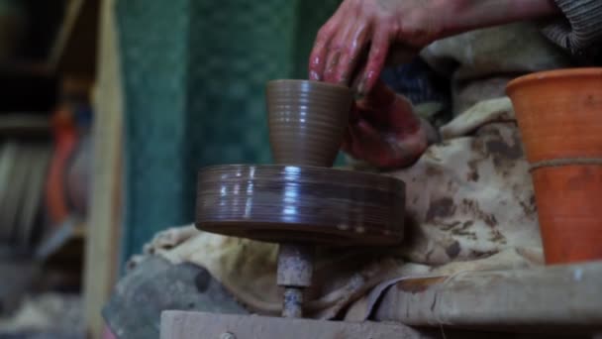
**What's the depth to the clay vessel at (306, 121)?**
1.69m

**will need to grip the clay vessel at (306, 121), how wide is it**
0.10m

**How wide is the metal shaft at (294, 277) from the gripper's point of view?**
0.04m

